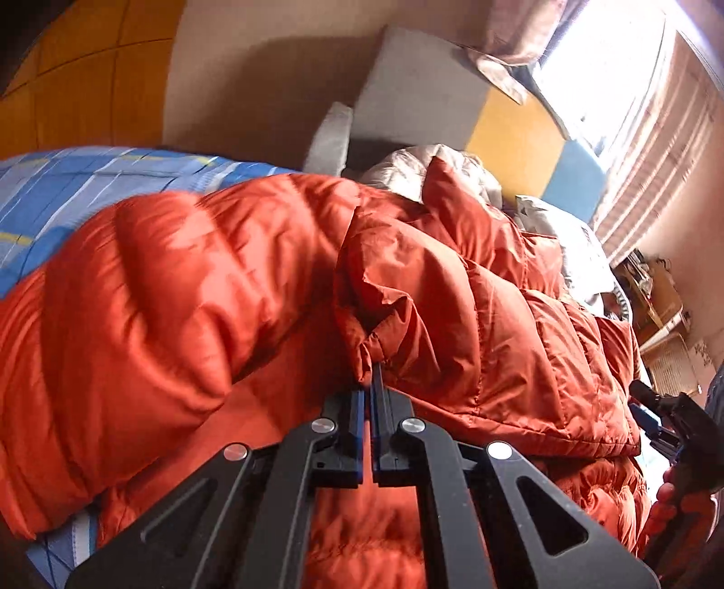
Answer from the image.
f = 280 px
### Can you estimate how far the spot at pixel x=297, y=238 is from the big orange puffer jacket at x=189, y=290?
about 8.5 centimetres

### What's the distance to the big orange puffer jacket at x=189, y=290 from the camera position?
about 8.8 centimetres

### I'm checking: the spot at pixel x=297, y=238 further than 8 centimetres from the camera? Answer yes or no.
yes

